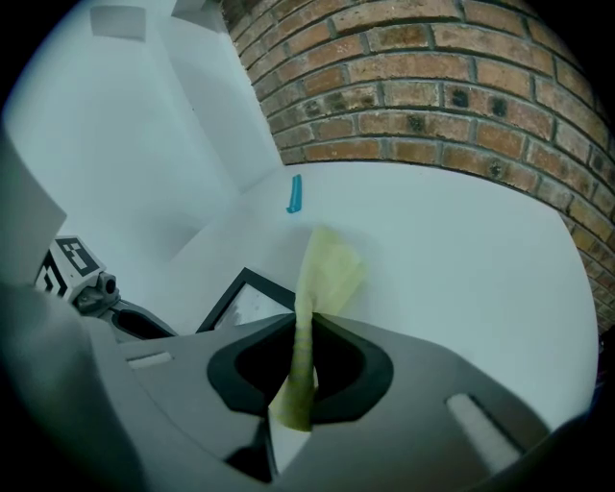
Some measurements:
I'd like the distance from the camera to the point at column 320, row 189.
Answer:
27.8 cm.
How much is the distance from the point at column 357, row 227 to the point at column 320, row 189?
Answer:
13.6 cm.
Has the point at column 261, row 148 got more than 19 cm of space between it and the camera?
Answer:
Yes.
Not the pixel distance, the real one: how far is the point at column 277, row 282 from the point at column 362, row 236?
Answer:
11.5 cm.
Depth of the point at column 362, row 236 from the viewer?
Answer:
16.8 cm.
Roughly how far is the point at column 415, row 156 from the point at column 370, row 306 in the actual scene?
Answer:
32.7 cm.
